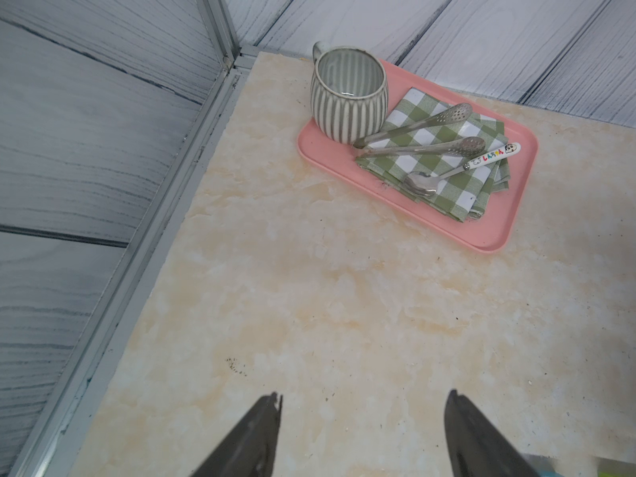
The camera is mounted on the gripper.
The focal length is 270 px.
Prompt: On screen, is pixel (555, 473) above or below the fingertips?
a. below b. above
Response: a

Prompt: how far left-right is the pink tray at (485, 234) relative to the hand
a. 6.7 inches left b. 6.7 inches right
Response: b

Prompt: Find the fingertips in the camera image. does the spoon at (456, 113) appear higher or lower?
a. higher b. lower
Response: a

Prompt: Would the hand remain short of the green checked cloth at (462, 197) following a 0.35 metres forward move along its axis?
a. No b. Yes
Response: a

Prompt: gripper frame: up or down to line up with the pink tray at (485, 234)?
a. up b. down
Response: b

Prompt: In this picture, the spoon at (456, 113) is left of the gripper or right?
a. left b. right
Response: b

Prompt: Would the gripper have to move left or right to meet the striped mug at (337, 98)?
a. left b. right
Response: a

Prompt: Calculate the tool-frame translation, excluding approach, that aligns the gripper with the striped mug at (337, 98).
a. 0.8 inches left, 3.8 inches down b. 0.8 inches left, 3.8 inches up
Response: b

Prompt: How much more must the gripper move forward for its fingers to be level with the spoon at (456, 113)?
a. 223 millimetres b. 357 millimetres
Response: b

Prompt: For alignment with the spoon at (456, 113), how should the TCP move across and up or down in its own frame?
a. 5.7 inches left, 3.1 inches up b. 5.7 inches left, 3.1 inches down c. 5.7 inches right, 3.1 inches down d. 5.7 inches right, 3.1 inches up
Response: d

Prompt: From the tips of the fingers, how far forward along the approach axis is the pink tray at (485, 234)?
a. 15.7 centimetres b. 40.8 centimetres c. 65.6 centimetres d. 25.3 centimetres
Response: d

